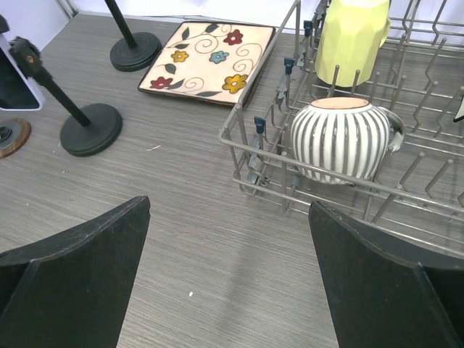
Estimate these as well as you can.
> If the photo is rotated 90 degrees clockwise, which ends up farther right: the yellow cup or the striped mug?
the yellow cup
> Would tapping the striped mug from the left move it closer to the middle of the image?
no
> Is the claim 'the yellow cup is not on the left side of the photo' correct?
yes
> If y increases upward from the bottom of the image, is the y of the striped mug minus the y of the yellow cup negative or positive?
negative
